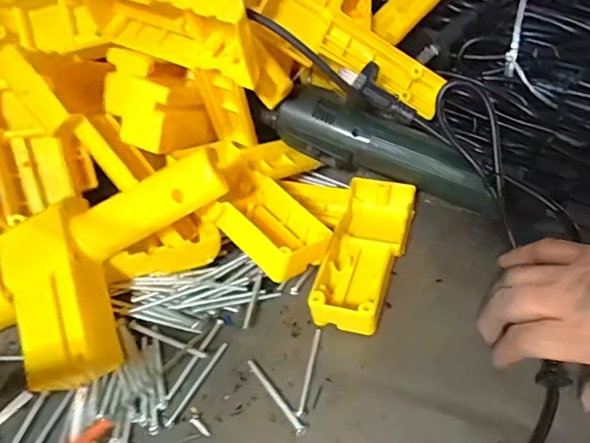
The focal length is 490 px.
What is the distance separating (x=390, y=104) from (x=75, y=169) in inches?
9.08

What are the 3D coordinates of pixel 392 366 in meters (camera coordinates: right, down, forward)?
(0.062, 0.092, 0.297)

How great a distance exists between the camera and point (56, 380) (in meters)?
0.289

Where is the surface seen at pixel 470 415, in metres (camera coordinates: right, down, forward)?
(0.105, 0.116, 0.271)

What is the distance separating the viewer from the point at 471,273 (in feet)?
1.096

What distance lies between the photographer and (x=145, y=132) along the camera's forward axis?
328mm

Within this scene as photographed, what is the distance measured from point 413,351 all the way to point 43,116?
26.5 cm

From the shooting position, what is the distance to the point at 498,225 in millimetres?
344

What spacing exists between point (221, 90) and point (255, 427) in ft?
0.731

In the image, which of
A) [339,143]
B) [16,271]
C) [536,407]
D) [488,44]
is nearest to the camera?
[536,407]

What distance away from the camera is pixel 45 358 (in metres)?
0.290

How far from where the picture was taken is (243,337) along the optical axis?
32.2cm

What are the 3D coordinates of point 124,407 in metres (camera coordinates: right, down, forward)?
(-0.096, 0.109, 0.297)

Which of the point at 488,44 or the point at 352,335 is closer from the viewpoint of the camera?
the point at 352,335

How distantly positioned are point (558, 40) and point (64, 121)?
1.251ft

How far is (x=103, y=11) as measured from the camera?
34.6cm

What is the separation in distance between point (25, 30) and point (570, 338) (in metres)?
0.432

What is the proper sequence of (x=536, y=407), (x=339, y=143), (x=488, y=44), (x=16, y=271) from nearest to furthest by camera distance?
(x=536, y=407)
(x=16, y=271)
(x=339, y=143)
(x=488, y=44)

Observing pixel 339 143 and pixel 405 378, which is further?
pixel 339 143

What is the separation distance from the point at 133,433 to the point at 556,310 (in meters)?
0.245

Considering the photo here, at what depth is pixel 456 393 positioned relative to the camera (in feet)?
0.921

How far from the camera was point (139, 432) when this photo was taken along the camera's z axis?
0.290 meters
